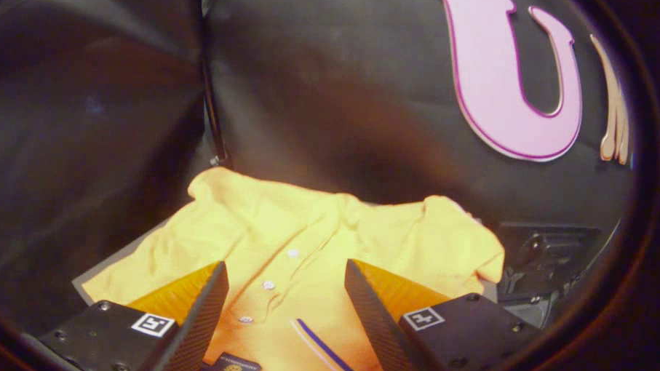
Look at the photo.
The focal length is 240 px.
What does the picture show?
A gripper's two jaws are over a yellow buttoned garment, with a dark backdrop and a pink curved shape behind it.
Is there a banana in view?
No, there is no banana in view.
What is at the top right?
A pink curved, letter-like shape
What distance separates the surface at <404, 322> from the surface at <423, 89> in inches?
13.5
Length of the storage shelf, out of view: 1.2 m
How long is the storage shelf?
1.2 m
